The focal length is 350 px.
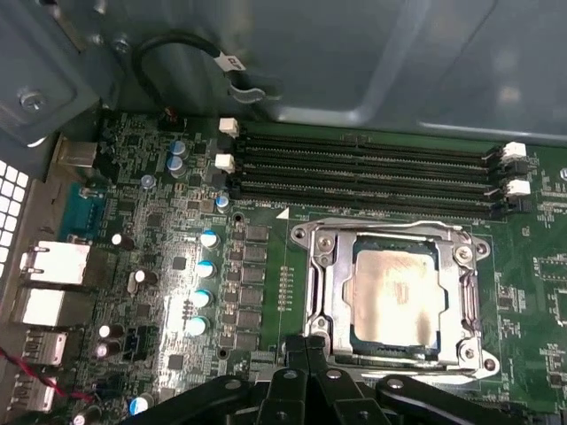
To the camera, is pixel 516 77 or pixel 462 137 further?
pixel 462 137

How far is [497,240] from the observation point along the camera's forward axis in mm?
182

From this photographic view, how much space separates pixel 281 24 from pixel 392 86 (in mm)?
59

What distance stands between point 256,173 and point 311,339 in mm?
87

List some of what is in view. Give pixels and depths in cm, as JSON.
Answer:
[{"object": "closed cpu cover", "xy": [330, 280], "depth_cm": 16.9}]

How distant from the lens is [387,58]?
0.483 feet

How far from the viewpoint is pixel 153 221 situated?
0.179 m

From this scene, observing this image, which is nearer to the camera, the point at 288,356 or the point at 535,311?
the point at 288,356

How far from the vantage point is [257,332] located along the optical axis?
164mm

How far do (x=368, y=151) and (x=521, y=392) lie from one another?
13.7 centimetres

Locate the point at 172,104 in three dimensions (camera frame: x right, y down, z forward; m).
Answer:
(-0.059, -0.060, 0.188)

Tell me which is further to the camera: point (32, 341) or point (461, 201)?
point (461, 201)

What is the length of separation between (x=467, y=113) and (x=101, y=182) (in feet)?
0.629

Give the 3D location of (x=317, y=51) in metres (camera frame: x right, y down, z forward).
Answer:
(0.015, -0.070, 0.150)

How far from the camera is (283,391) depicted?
4.00 inches

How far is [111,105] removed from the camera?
0.519ft

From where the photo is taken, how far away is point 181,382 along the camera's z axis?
0.527ft

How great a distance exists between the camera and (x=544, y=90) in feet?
0.513
